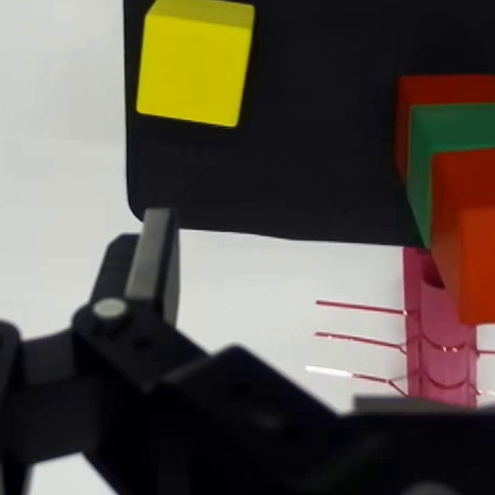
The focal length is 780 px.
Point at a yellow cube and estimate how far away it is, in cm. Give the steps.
Location: (197, 29)
Edge pixels: (142, 51), (246, 66)
Apparent span = √((246 - 142)² + (66 - 51)²) = 105 px
Actual span ≈ 4.8 cm
Depth = focal length · actual span / apparent span = 780 · 4.8 / 105 = 35.7 cm
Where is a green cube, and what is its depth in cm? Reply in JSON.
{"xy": [472, 125], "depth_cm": 33.3}
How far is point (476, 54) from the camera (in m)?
0.401
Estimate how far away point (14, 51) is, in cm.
41.5
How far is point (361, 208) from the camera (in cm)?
44.0
